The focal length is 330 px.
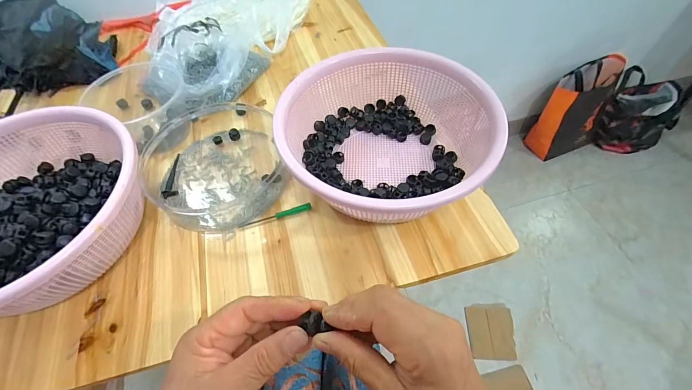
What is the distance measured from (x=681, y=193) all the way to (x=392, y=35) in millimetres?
1503

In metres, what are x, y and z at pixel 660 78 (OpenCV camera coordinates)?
(1.295, -0.478, 1.360)

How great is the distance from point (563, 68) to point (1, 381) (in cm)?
180.8

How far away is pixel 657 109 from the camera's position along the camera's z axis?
1.271 meters

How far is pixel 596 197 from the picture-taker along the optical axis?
1.297 m

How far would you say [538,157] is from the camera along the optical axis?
4.738ft

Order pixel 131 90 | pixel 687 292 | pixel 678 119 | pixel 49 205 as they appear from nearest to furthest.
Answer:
pixel 49 205
pixel 131 90
pixel 687 292
pixel 678 119

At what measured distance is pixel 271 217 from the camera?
0.449 meters

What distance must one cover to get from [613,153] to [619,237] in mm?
382

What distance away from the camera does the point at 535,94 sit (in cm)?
138.1

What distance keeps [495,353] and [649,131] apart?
111.7 cm

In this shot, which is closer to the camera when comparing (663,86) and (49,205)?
(49,205)

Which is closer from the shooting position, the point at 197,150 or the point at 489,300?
the point at 197,150

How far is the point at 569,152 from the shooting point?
1.447 meters

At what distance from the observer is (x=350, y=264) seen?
0.405 m

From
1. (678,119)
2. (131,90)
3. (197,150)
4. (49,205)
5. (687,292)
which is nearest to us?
(49,205)

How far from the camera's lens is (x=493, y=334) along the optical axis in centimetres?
106.5

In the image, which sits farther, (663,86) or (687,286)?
(663,86)

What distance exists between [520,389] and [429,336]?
1057 millimetres

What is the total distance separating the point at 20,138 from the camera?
1.763 feet

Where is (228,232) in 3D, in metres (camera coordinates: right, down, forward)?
(-0.156, 0.049, 0.438)

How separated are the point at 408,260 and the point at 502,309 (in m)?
0.887

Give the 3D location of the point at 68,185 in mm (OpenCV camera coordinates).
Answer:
(-367, -13, 437)
